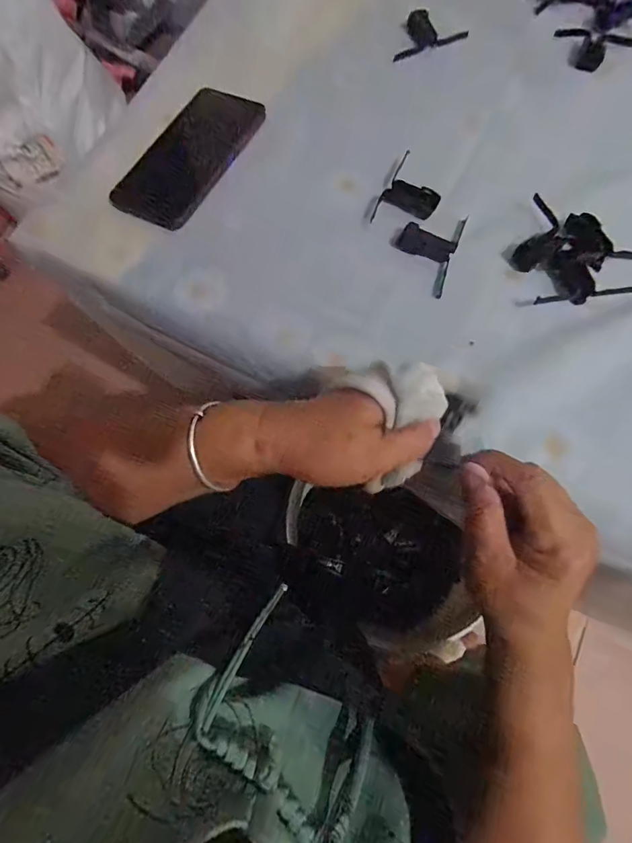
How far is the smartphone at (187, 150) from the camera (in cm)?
41.0
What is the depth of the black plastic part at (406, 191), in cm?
37.8
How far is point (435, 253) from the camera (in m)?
0.350
